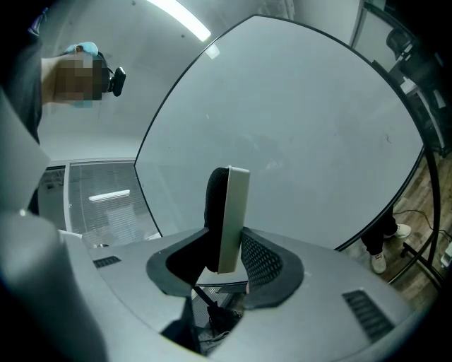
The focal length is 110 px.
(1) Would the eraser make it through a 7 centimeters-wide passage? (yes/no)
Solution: Yes
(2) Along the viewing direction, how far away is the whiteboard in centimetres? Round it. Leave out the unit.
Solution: 19
